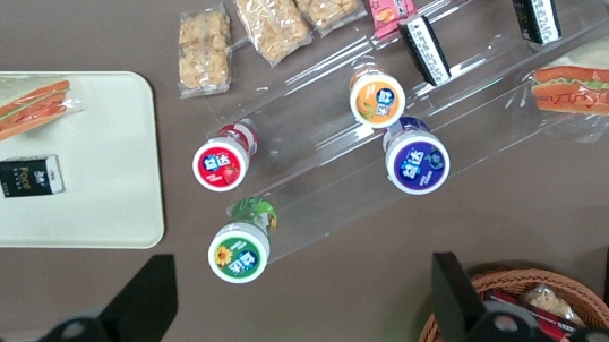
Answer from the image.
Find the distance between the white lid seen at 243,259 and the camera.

about 40.4 cm

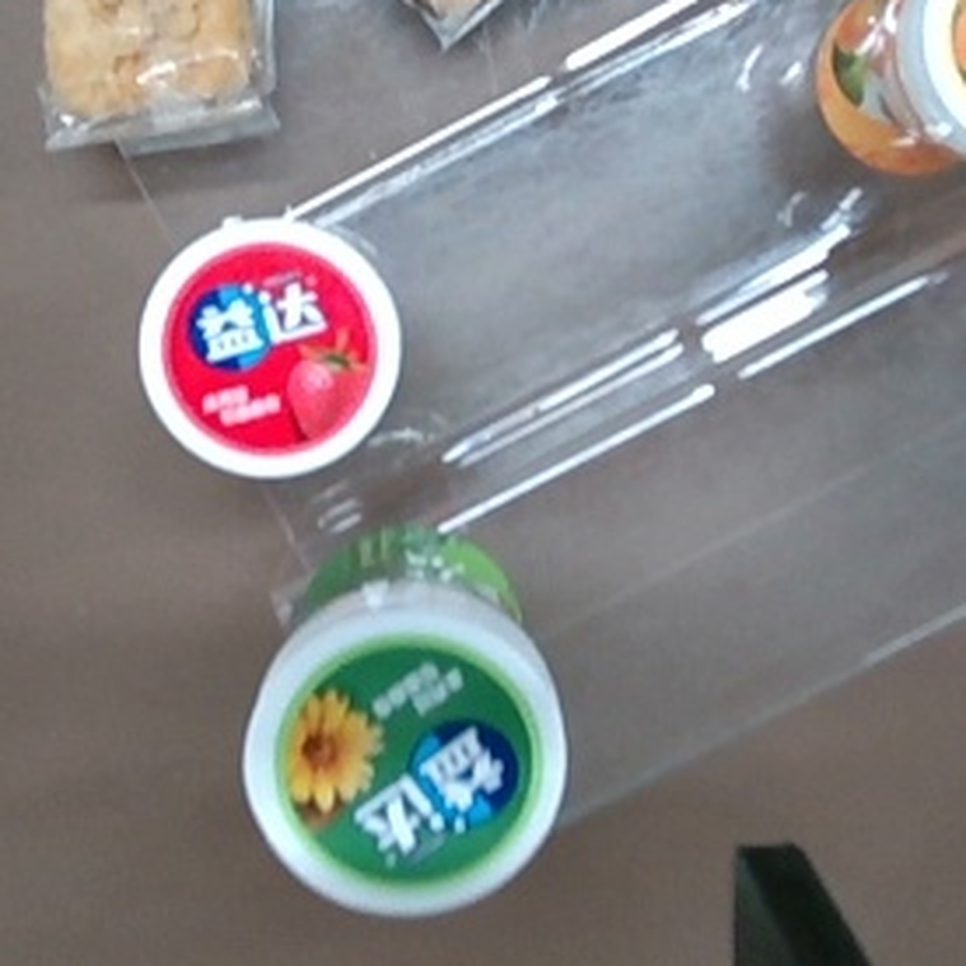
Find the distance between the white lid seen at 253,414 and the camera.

about 28.3 cm

